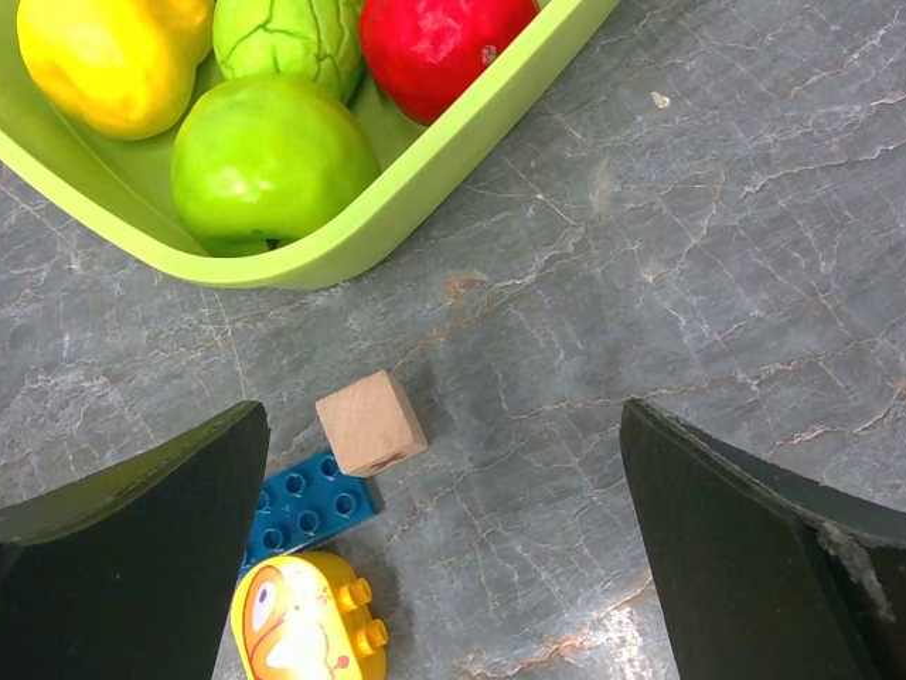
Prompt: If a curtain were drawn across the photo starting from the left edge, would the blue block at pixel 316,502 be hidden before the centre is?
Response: Yes.

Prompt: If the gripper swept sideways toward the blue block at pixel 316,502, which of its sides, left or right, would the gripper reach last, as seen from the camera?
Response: Left.

